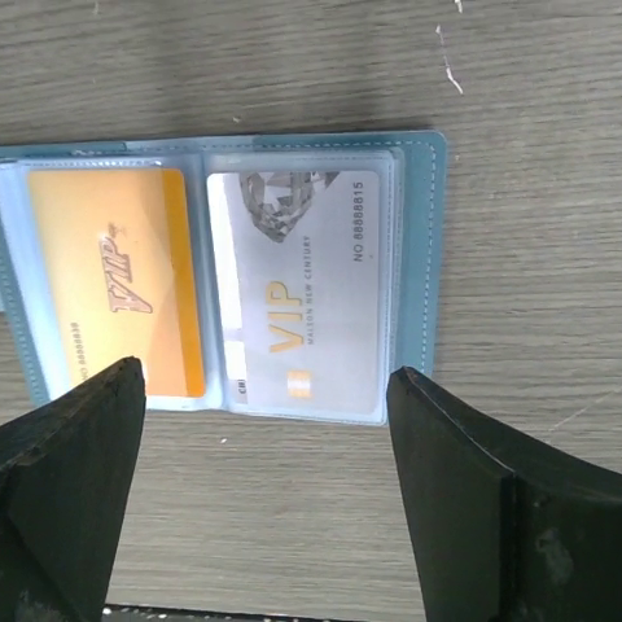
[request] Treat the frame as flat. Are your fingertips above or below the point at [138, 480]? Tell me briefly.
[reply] In the frame, the fingertips are above the point at [138, 480].
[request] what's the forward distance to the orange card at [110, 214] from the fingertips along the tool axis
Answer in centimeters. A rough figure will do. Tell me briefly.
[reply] About 6 cm along the axis.
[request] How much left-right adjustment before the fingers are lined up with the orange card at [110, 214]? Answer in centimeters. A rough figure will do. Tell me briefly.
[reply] Just about 5 cm to the left.
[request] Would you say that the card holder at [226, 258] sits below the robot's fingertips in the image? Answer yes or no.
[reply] No.
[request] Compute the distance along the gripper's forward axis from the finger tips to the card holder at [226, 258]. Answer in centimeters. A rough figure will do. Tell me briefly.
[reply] Approximately 5 cm.
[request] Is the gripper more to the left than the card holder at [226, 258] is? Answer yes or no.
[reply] No.
